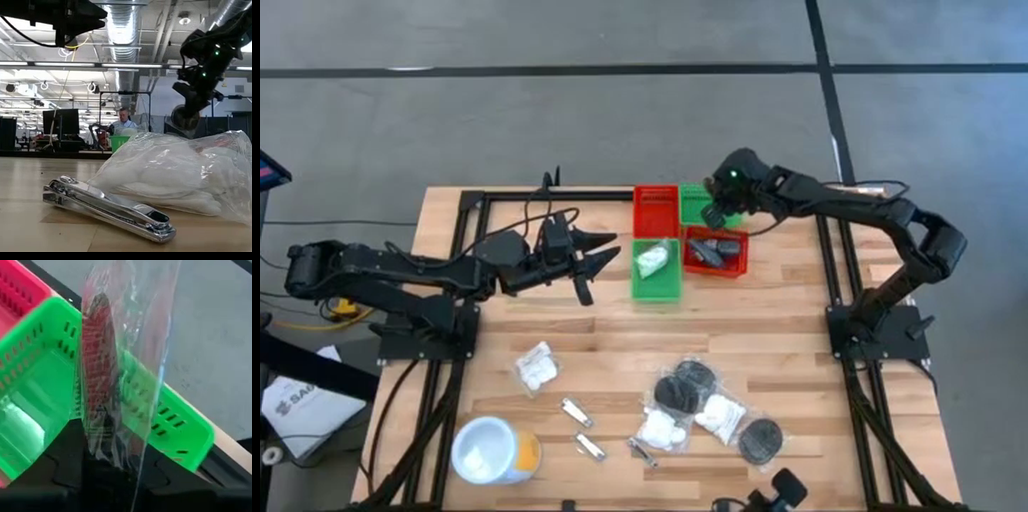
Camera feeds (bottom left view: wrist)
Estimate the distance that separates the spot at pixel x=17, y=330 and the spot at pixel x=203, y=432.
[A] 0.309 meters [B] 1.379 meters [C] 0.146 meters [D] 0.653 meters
[C] 0.146 meters
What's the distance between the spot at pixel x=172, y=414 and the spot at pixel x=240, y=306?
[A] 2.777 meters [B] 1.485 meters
[B] 1.485 meters
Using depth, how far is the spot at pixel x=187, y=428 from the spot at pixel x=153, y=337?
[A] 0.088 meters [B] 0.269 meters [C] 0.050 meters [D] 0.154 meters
[D] 0.154 meters
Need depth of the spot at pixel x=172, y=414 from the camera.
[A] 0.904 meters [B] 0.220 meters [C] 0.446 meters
[B] 0.220 meters
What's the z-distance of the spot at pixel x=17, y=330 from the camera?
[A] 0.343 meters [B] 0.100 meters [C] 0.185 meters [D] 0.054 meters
[C] 0.185 meters
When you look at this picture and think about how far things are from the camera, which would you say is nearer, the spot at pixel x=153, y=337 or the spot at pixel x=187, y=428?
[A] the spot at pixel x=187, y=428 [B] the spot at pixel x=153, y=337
[B] the spot at pixel x=153, y=337
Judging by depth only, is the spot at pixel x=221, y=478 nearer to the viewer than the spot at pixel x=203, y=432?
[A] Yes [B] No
[B] No
